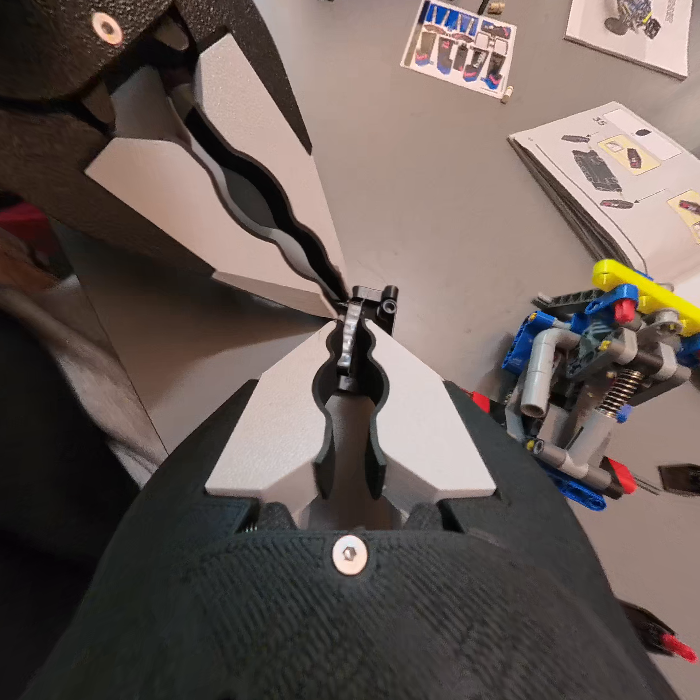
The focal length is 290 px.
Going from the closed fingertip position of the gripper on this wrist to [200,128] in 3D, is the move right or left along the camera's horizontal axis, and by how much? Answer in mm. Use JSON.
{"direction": "left", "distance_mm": 50}

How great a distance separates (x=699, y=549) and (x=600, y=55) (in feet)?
1.146

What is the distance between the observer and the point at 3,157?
71 mm

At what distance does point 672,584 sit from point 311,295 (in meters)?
0.214

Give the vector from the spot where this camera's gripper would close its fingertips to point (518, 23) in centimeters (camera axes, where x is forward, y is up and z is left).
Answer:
(8.5, 24.9, -13.6)

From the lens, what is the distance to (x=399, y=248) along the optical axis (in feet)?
0.566

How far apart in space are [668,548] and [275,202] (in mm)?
241

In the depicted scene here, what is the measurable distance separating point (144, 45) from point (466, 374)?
173 mm

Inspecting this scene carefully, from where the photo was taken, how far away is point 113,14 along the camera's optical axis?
0.074m

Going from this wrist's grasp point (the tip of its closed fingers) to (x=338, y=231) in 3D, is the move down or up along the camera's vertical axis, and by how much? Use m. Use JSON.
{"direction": "up", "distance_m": 0.055}

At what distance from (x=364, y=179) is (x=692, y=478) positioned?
24.0cm

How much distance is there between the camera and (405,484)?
0.068m

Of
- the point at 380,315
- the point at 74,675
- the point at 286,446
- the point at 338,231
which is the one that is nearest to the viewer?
the point at 74,675

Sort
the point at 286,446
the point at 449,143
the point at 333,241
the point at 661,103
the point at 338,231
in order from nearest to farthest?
the point at 286,446
the point at 333,241
the point at 338,231
the point at 449,143
the point at 661,103

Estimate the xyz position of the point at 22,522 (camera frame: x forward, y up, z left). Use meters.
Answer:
(0.115, -0.068, 0.129)

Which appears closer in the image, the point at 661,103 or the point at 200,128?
the point at 200,128

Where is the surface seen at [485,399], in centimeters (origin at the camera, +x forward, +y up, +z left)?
(14.5, -2.4, -6.6)

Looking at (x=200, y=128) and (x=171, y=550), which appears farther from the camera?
(x=200, y=128)

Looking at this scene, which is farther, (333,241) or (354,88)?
(354,88)

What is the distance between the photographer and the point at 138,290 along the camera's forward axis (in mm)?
151

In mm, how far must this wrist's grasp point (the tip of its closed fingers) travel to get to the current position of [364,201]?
81

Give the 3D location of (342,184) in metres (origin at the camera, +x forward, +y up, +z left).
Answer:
(0.181, 0.102, 0.005)

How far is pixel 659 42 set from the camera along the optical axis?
246 mm

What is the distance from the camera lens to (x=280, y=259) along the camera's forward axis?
11.8 cm

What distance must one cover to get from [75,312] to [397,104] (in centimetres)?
27.1

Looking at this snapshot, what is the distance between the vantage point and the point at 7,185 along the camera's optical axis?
0.237 feet

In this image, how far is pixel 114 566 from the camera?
51mm
